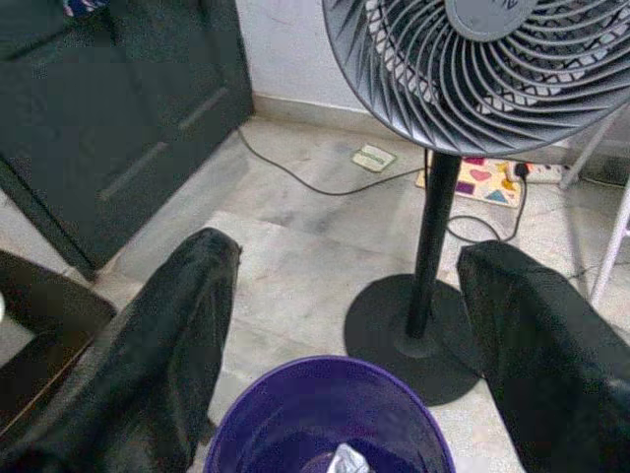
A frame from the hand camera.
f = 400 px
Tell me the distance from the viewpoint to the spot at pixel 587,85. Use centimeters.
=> 29.7 cm
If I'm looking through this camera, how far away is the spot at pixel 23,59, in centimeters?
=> 72.6 cm
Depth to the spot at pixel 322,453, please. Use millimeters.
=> 670 mm
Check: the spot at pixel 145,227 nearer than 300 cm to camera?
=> Yes
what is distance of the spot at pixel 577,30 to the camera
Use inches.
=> 11.0 in
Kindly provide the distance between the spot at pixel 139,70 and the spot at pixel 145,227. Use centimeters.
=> 40.3 cm
